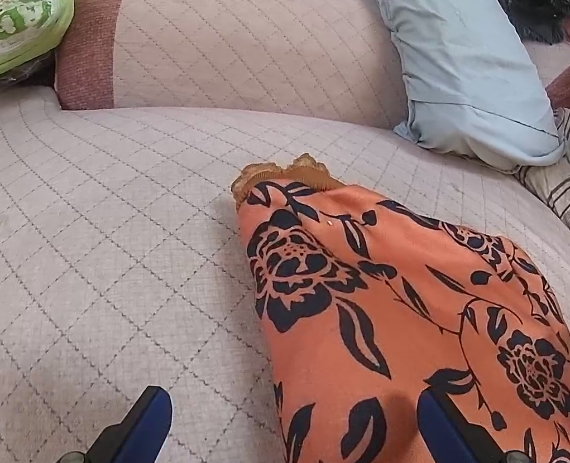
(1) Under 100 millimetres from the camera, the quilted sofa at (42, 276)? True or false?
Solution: False
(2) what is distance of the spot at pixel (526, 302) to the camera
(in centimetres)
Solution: Maybe 20.3 centimetres.
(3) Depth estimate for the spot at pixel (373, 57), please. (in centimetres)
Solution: 47.1 centimetres, roughly.
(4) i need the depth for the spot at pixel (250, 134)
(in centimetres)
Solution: Roughly 37.6 centimetres from the viewpoint.
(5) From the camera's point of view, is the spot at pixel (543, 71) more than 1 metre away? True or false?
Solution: False
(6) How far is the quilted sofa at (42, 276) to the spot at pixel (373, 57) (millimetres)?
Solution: 506 millimetres
